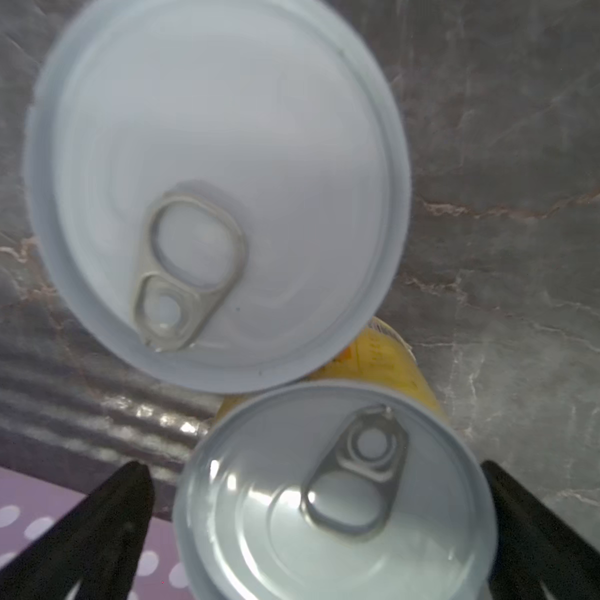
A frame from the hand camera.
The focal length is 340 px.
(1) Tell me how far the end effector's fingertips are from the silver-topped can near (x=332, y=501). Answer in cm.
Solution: 2.0 cm
